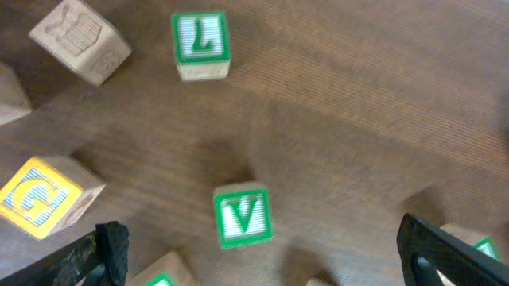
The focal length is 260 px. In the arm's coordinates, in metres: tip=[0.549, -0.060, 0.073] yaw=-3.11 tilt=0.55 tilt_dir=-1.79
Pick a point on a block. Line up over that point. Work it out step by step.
Block: pixel (75, 34)
Spot straight below the gripper: (239, 210)
Gap right in the picture ≈ -0.088 m
Gap up in the picture ≈ 0.093 m
Picture right, in the arm's axes = (cos(yaw), sin(yaw)) = (cos(-3.11), sin(-3.11)) = (-1.000, -0.032)
Picture up, in the arm's axes = (-sin(yaw), cos(yaw)) = (0.032, -1.000)
Move = gap right * picture right + gap up * picture up = -0.088 * (-1.000, -0.032) + 0.093 * (0.032, -1.000) = (0.091, -0.090) m
Target = tip + move = (0.549, -0.060) + (0.091, -0.090) = (0.640, -0.150) m
Distance to move = sqrt(0.091^2 + (-0.090)^2) = 0.128 m
Lined up before moving (within 0.02 m)? 0.128 >= 0.02, so no
